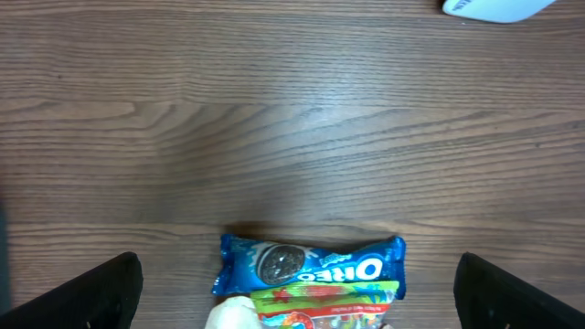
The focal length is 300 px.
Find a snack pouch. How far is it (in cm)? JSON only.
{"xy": [265, 265], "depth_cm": 28.1}
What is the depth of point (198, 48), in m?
0.291
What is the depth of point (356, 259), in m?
0.283
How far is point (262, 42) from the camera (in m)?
0.294
